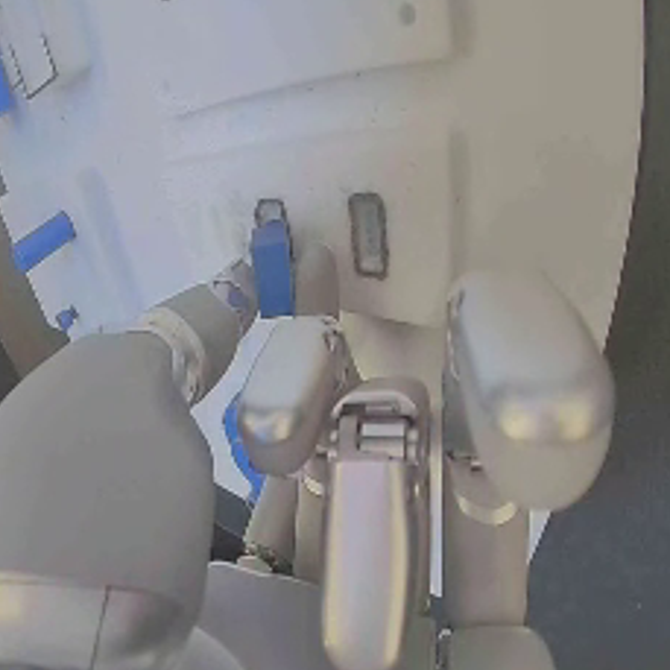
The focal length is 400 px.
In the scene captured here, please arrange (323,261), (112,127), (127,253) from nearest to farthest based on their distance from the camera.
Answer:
1. (323,261)
2. (112,127)
3. (127,253)

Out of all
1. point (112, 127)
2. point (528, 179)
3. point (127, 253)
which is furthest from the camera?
point (127, 253)

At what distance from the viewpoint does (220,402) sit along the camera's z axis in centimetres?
23.9

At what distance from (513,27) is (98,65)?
0.539 feet

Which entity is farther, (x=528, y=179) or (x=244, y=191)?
(x=244, y=191)

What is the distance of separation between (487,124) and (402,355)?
0.076 meters

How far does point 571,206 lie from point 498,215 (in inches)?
0.83

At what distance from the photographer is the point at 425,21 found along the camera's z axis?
3.50 inches

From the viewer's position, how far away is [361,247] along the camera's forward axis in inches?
5.18

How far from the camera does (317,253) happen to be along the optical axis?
0.136 metres

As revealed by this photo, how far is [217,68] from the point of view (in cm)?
11.8

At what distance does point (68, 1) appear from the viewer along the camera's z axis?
0.411 feet

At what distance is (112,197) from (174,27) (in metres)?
0.099

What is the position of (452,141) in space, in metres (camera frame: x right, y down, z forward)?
(0.034, -0.042, 0.106)

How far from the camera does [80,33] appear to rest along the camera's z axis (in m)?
0.134

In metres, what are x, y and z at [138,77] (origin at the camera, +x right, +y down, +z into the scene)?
(-0.076, -0.087, 0.138)

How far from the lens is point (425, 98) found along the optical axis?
10.5 cm

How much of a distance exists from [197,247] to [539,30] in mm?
145

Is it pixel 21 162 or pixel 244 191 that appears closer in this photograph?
pixel 244 191

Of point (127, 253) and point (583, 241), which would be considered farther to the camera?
point (127, 253)

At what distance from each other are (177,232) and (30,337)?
38.0 cm

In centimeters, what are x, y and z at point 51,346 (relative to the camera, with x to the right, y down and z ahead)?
(-31.4, 1.0, 37.1)

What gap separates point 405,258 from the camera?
0.415ft
